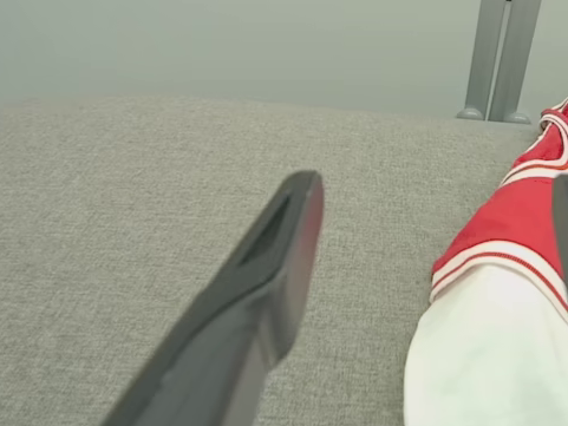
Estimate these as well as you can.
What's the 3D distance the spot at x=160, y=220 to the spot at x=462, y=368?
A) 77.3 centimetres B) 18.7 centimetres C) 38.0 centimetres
B
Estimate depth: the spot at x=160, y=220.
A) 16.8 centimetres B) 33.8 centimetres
B
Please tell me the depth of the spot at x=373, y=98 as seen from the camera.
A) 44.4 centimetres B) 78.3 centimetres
B
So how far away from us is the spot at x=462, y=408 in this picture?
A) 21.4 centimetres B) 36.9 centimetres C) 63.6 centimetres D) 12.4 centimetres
A
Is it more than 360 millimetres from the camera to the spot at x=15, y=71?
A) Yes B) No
A
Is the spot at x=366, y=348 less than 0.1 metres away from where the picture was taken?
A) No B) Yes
A
